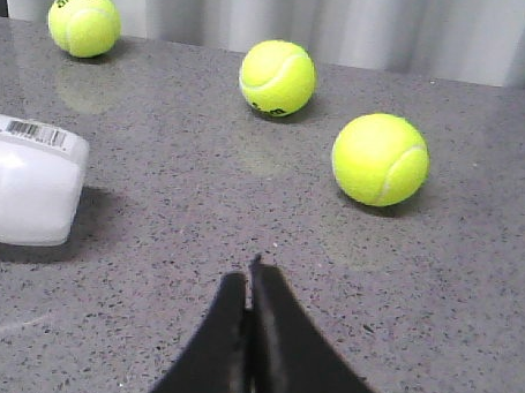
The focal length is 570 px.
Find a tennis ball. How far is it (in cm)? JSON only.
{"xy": [380, 152], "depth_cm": 38.3}
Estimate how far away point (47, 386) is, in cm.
27.6
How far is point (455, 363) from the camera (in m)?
0.309
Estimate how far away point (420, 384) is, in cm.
29.6
